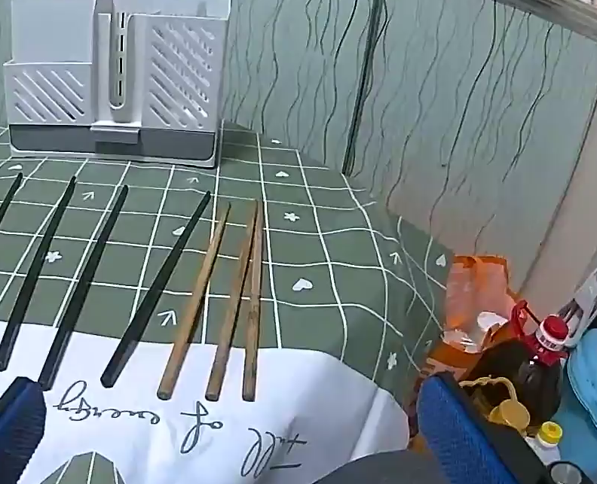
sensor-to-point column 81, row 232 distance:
35.0 centimeters
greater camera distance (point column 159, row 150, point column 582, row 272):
Point column 582, row 272
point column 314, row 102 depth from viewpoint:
79.5 centimeters
